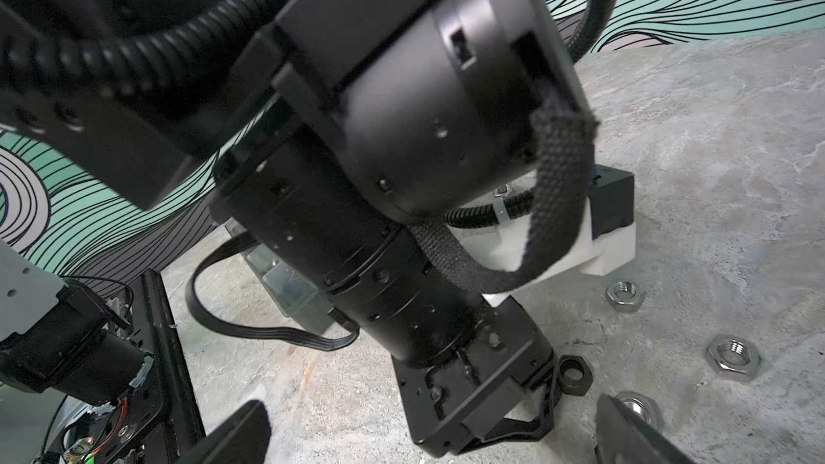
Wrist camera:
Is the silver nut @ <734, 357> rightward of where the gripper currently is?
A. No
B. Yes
B
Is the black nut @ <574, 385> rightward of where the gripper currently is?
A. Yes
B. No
A
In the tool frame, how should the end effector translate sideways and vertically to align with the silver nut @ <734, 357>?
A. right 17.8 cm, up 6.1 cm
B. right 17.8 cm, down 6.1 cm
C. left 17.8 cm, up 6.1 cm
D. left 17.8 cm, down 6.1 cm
B
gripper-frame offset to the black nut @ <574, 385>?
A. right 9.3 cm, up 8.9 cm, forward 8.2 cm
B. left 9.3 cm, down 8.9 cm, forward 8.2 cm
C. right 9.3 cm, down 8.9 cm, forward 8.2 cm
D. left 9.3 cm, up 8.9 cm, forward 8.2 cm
C
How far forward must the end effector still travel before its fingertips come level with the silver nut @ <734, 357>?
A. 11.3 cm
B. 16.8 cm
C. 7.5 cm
C
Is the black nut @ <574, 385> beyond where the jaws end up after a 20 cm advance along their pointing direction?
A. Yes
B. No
B
